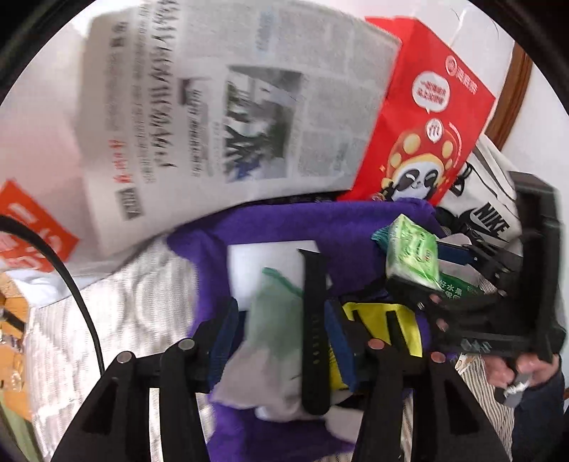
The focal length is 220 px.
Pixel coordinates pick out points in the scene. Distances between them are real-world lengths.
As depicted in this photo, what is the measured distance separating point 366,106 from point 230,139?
0.136m

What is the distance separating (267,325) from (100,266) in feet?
0.550

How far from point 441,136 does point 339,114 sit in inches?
6.74

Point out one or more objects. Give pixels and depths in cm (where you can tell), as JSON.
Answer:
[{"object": "white foam block", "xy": [263, 259], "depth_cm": 17.8}, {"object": "white Nike bag", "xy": [487, 206]}, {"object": "pack", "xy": [413, 252], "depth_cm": 16.7}, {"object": "black watch strap", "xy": [315, 320], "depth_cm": 15.2}, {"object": "mint cloth", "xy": [274, 320], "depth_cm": 14.7}]

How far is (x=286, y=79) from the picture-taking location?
0.450ft

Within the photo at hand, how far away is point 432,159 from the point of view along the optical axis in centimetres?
23.6

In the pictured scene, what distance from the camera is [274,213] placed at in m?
0.218

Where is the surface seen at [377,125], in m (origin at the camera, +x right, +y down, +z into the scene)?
(0.103, -0.130, 0.191)

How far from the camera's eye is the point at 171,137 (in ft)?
0.434

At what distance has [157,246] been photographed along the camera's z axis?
21.0cm

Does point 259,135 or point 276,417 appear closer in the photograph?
point 276,417

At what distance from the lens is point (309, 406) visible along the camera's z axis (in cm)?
10.6

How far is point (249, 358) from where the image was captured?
115 millimetres

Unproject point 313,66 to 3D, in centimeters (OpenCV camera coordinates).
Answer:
(2.6, -14.7, 13.3)

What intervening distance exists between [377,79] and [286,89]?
0.095m

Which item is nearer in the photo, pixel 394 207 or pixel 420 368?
pixel 420 368

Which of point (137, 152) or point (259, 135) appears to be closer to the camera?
point (137, 152)

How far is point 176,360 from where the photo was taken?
65 mm
